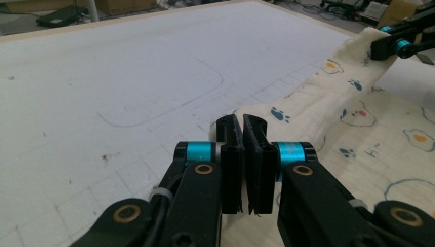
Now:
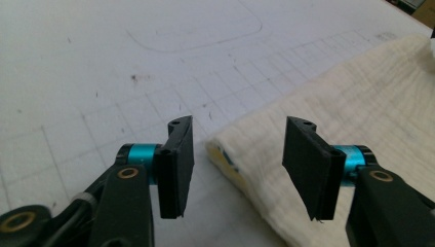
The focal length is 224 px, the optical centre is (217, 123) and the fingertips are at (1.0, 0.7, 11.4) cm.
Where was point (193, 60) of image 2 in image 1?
[159, 127]
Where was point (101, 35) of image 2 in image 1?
[73, 122]
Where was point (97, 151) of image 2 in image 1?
[70, 240]
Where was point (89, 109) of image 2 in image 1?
[63, 198]
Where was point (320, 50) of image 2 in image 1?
[280, 90]
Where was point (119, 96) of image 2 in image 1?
[91, 178]
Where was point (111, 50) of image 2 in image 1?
[83, 135]
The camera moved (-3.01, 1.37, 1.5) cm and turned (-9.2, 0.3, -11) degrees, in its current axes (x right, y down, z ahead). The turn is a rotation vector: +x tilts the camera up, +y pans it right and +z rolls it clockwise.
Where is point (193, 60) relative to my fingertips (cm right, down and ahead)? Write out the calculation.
Same point in image 1: (159, 127)
Lens distortion: small
Without the rotation = (159, 127) rotated by (9.2, -0.3, 11) degrees = (161, 80)
Shift in x = 161 - 193 = -32 px
Pixels from centre = 161 - 217 = -56 px
Depth = (focal length * move right - pixels from centre * move ahead) / shift = (224 * (-3.01) - (-56) * 1.5) / (-32) = (-674.24 - (-84)) / (-32) = -590.24 / (-32) = 18.4 cm
Right of the camera = (x - centre x) * depth / focal length = (193 - 217) * 18.4 / 224 = -2.0 cm
Down from the camera = (y - centre y) * depth / focal length = (60 - 123) * 18.4 / 224 = -5.2 cm
Offset = (right, down, depth) - fingertips = (-2.0, -5.2, 18.4) - (1.0, 0.7, 11.4) = (-3.0, -5.9, 7.0) cm
Between the fingers? no
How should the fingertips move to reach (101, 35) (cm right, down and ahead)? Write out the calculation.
Same point in image 1: (73, 122)
Lens distortion: small
Without the rotation = (73, 122) rotated by (9.2, -0.3, 11) degrees = (74, 57)
Shift in x = 74 - 101 = -27 px
Pixels from centre = 74 - 217 = -143 px
Depth = (focal length * move right - pixels from centre * move ahead) / shift = (224 * (-3.01) - (-143) * 1.5) / (-27) = (-674.24 - (-214.5)) / (-27) = -459.74 / (-27) = 17.0 cm
Right of the camera ~ -9.0 cm
Down from the camera ~ -6.8 cm
Offset = (right, down, depth) - fingertips = (-9.0, -6.8, 17.0) - (1.0, 0.7, 11.4) = (-10.0, -7.5, 5.6) cm
Between the fingers? no
